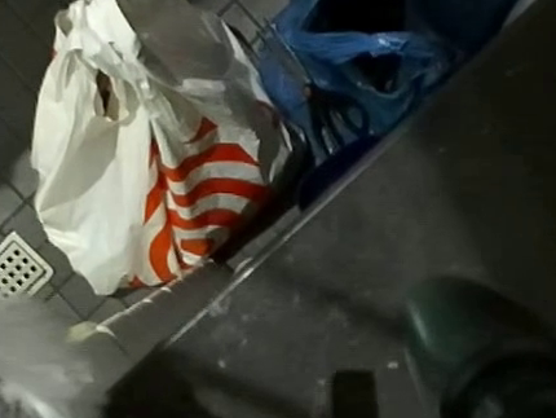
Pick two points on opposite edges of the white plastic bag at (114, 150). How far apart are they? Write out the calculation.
Physical size ≈ 30.1 cm
Endpoints: (38, 214), (242, 44)
Size in pixels = √((242 − 38)² + (214 − 44)²) = 266 px
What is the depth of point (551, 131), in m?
0.255
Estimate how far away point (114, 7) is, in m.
0.794
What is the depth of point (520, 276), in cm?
26.3
